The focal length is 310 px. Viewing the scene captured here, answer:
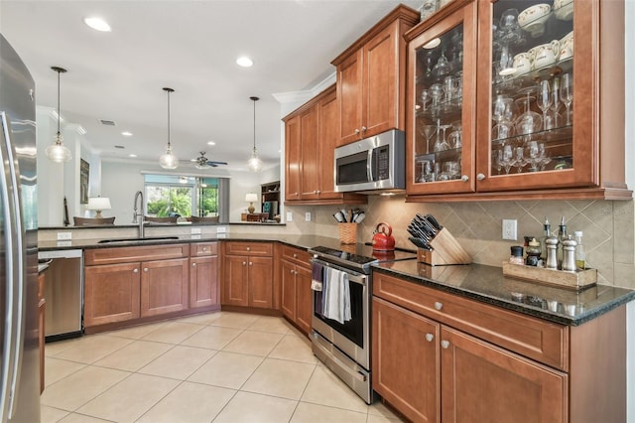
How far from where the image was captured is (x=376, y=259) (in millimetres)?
2070

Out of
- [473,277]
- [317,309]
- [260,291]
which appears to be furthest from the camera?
[260,291]

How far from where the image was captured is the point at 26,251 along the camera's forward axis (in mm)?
1121

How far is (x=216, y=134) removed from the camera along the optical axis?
613 cm

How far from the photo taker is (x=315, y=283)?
8.04ft

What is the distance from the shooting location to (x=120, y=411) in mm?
1896

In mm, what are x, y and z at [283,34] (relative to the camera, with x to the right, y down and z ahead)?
(-289, -1496, 2596)

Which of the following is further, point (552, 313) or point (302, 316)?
point (302, 316)

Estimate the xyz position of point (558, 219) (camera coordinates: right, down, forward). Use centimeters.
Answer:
(125, 4, 160)

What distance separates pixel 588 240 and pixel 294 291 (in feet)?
7.72

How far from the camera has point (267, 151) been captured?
8000 mm

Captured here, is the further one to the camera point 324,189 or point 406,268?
point 324,189

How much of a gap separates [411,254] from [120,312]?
2.93 meters

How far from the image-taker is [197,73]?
3.34 m

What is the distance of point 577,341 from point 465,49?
1.50m

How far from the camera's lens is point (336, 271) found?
7.19 feet

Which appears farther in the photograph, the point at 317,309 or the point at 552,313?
the point at 317,309

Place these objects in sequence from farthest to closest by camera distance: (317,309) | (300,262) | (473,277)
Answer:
1. (300,262)
2. (317,309)
3. (473,277)

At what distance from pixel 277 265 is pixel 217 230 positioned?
109 cm

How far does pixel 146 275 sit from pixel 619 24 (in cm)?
398

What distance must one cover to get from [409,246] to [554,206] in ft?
3.67

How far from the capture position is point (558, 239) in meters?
1.47

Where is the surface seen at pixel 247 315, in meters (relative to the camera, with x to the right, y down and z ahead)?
(-0.83, 1.23, 3.64)
